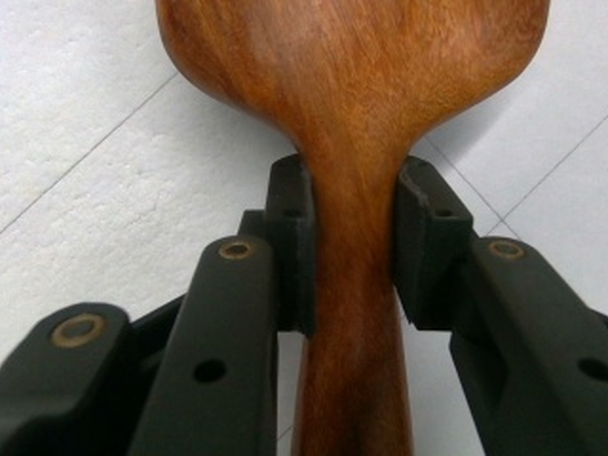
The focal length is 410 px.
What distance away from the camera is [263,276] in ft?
0.235

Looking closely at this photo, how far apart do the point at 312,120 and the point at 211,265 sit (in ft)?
0.120

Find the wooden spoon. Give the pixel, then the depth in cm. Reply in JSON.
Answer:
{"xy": [350, 114], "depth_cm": 8.6}

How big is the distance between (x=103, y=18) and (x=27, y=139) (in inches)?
1.56

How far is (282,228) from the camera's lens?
0.079 m

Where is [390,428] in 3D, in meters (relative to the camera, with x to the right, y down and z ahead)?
(0.018, 0.042, 0.085)

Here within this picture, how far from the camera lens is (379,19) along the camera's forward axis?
84 millimetres

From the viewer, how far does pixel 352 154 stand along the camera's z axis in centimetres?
8.7

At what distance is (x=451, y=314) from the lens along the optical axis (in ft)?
0.280

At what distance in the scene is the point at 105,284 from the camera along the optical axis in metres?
0.115

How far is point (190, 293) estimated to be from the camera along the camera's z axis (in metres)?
0.068

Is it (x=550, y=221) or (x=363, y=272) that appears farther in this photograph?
(x=550, y=221)

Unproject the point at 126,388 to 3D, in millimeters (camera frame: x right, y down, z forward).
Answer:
(-27, 24, 63)

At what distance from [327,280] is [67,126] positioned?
8.5cm

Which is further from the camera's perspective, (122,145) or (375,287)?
(122,145)

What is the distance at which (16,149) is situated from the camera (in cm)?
11.6
